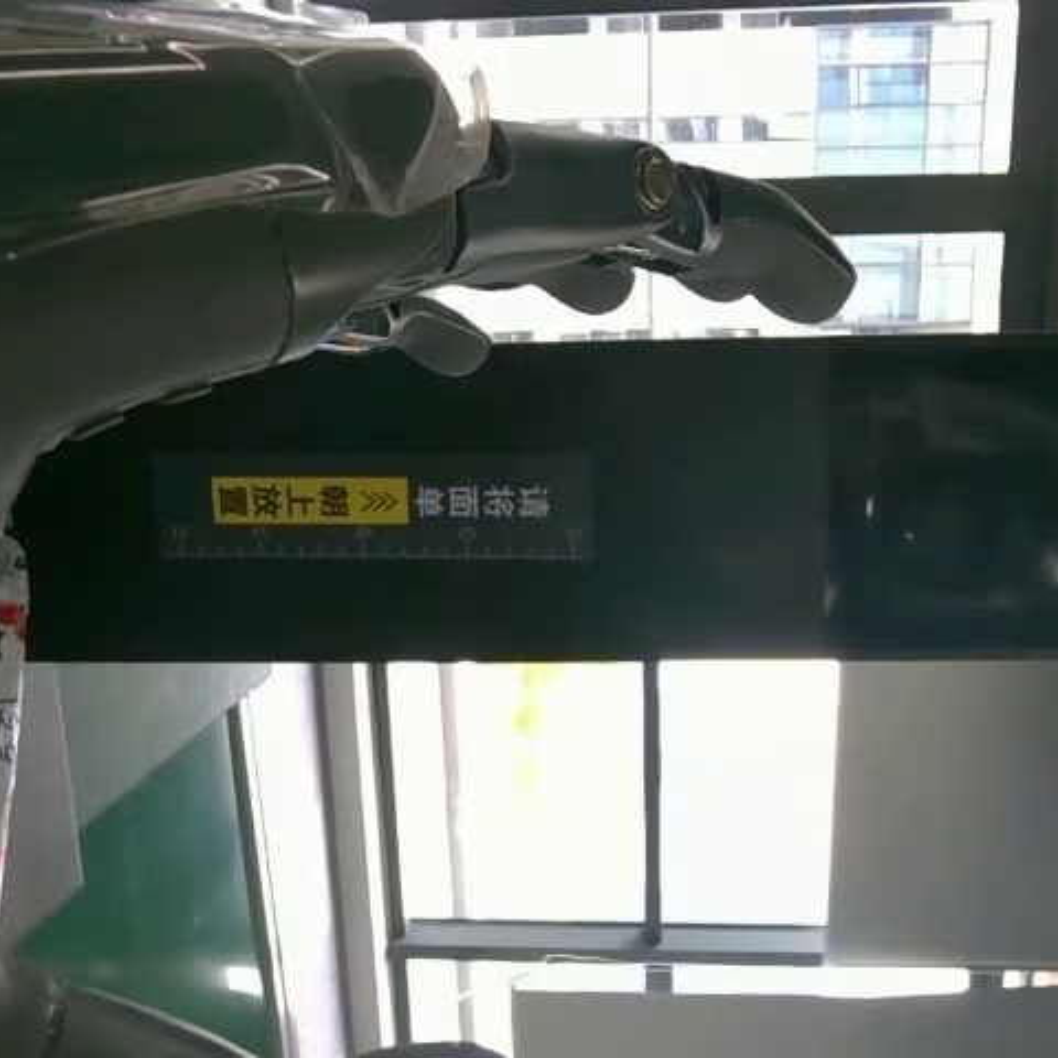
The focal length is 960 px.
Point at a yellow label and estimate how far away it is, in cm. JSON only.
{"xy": [252, 501], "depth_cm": 44.9}
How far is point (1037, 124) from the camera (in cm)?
250.6
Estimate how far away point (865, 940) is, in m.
2.767
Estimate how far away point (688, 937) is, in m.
3.007
